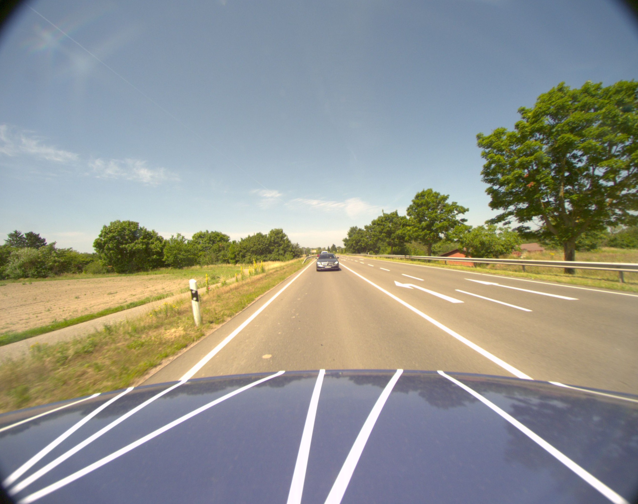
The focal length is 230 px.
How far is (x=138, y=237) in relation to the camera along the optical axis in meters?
52.1

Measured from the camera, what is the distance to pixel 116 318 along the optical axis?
11773mm

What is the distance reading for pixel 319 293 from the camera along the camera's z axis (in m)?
9.26

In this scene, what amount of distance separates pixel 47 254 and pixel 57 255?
1631 mm

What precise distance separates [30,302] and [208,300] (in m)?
21.6

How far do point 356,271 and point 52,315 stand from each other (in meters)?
19.2

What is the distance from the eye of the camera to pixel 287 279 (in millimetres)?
14480

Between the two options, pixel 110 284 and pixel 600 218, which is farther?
pixel 110 284

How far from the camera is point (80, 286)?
29.4 metres

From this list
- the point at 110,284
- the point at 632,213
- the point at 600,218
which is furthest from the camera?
the point at 110,284

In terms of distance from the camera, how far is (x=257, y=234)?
56837mm

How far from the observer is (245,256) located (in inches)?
2119

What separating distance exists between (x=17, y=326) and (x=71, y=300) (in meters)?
8.13

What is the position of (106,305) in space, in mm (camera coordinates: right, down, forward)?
(-14074, 3579, 15410)

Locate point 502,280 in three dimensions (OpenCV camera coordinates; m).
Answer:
(8.90, 1.37, 10.90)

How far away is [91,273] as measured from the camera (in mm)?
50368

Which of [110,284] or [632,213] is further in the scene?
[110,284]

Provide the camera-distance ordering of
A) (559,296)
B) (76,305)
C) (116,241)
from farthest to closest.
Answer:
(116,241)
(76,305)
(559,296)

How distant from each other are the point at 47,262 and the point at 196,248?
93.0 feet

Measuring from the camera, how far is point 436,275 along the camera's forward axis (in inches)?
536

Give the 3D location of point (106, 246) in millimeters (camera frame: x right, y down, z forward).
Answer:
(-41681, -1010, 45876)

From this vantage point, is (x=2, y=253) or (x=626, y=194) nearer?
(x=626, y=194)

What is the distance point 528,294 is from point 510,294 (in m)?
0.47
